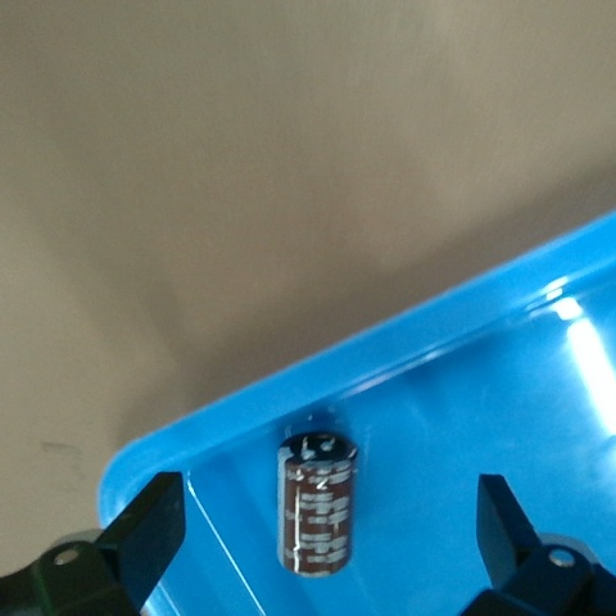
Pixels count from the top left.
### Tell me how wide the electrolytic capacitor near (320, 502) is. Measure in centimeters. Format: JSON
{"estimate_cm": 2.8}

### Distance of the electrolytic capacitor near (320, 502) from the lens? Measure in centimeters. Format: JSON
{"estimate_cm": 18.2}

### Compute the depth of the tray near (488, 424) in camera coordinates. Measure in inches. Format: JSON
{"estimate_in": 7.5}

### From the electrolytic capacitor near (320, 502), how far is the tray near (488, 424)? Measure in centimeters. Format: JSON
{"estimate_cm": 7.0}

